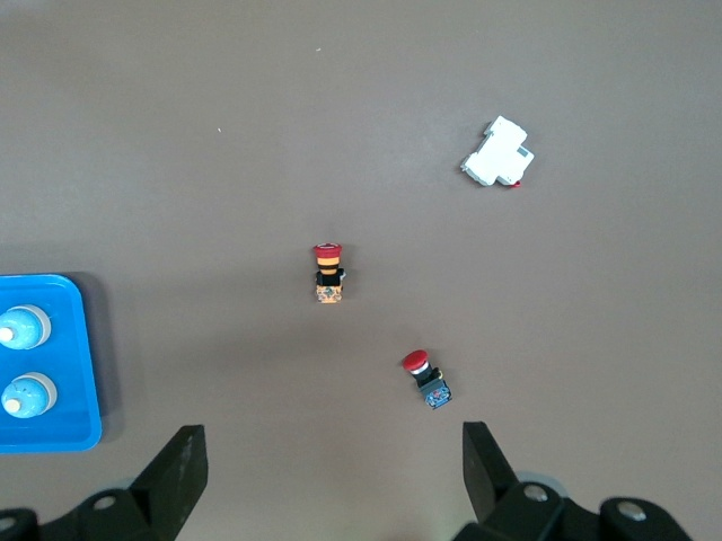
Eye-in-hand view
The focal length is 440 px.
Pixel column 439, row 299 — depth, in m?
Estimated at 0.613 meters.
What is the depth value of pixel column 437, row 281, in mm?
Maybe 608 millimeters.
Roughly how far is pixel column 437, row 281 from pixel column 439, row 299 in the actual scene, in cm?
The distance is about 2.6 centimeters.
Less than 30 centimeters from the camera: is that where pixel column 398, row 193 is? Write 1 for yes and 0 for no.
0
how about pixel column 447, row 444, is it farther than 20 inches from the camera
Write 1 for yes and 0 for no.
1
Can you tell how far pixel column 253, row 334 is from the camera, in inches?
Depth: 24.7 inches.
